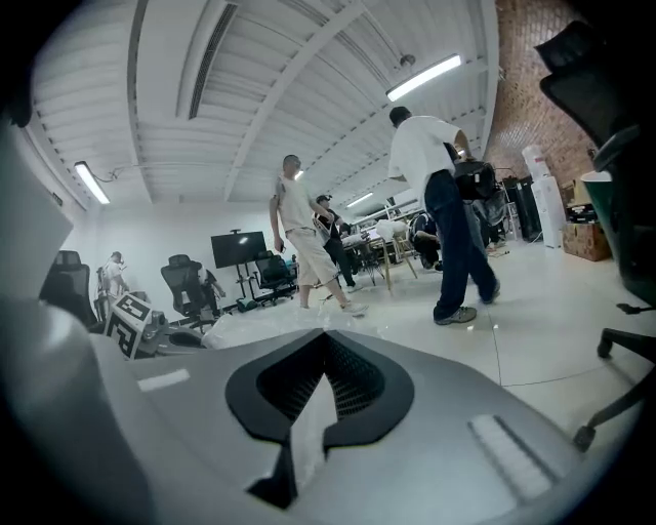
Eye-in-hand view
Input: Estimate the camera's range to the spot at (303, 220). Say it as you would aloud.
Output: One hundred fifty-four centimetres.
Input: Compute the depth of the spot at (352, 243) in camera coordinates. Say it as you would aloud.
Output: Two hundred forty-eight centimetres.
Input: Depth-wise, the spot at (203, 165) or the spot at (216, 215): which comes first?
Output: The spot at (203, 165).
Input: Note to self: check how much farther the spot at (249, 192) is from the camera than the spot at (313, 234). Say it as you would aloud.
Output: Two hundred sixteen centimetres.
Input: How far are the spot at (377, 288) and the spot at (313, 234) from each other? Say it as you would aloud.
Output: One hundred twenty-nine centimetres.
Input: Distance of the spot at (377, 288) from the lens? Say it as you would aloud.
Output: Two hundred seventeen centimetres.
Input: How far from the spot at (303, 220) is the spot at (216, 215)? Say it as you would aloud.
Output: Three hundred twelve centimetres.
